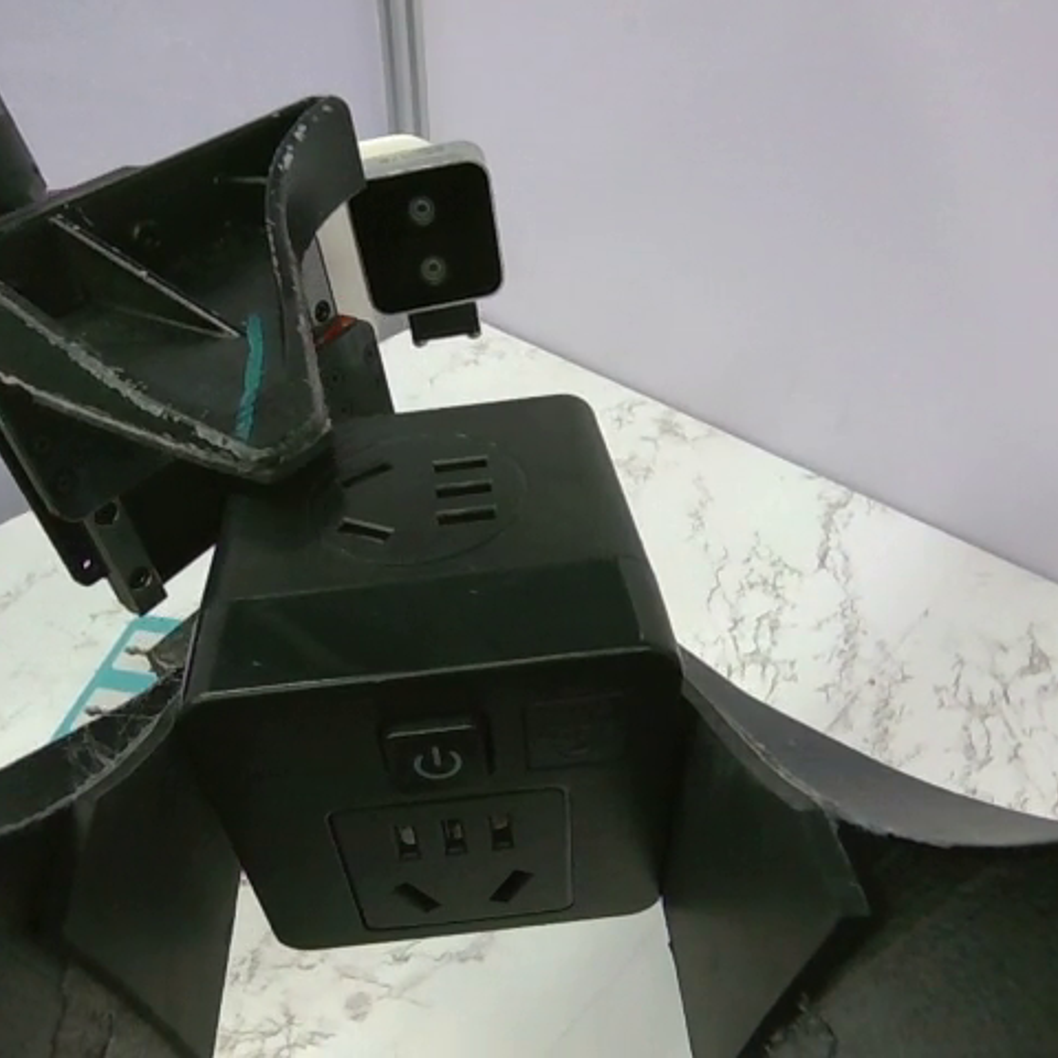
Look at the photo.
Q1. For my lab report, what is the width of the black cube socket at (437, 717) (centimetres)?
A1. 5.5 centimetres

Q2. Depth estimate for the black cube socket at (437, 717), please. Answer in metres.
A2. 0.099 metres

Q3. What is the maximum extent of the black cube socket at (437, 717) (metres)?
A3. 0.079 metres

